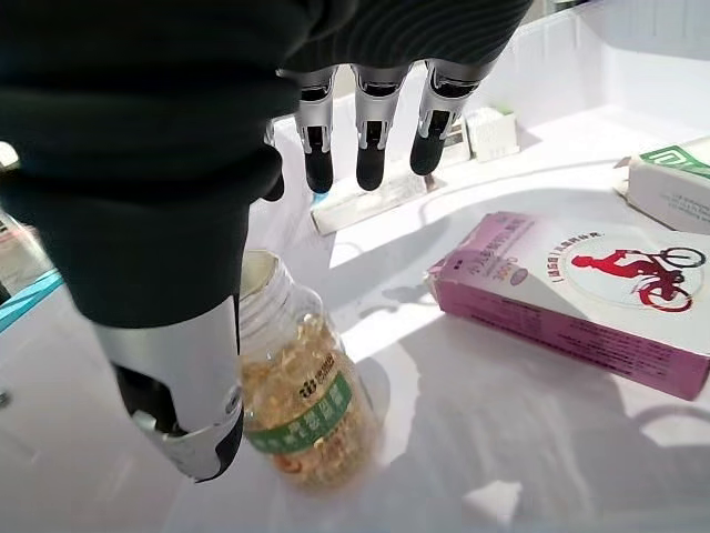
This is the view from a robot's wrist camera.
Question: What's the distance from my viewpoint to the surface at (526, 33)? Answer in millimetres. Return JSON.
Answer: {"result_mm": 354}

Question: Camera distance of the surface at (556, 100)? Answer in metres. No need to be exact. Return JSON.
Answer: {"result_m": 0.37}

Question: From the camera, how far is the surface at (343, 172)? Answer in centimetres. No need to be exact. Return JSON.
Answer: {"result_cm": 43}

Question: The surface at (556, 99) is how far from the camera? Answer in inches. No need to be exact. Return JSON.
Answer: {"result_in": 15}

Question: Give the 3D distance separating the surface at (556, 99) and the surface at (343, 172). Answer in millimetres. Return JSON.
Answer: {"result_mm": 248}

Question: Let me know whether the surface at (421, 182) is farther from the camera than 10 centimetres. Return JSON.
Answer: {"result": true}

